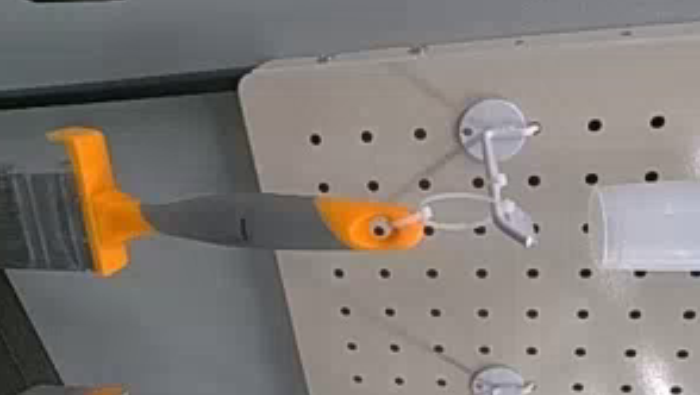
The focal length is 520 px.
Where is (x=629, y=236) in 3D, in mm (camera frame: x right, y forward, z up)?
(91, 162, -13)

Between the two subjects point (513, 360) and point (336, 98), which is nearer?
point (336, 98)

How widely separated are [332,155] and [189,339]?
22.8 centimetres

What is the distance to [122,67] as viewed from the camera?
323 millimetres

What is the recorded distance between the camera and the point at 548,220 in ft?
0.900

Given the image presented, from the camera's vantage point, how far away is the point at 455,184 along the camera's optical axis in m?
0.278

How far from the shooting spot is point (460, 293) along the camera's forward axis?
30.8 centimetres

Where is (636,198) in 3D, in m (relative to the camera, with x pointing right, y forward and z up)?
(0.095, 0.165, 0.000)

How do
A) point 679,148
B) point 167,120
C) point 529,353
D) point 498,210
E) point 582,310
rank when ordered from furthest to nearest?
point 167,120
point 529,353
point 582,310
point 679,148
point 498,210

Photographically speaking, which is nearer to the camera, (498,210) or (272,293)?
(498,210)

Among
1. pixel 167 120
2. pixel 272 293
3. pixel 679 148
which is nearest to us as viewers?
pixel 679 148

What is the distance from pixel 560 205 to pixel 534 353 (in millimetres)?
104

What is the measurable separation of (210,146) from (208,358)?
191 millimetres

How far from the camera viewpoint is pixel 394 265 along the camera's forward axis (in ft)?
1.015

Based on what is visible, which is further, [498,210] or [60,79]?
[60,79]

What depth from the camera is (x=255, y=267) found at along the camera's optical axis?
0.375 m

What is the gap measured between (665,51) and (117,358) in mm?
461

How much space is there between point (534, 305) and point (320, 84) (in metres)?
0.178

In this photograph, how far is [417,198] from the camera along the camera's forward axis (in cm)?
28.7

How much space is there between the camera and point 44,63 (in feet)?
1.096

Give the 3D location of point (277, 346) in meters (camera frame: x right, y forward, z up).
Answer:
(-0.056, 0.407, -0.116)

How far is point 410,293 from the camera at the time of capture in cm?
31.6

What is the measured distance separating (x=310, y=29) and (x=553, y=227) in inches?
6.78
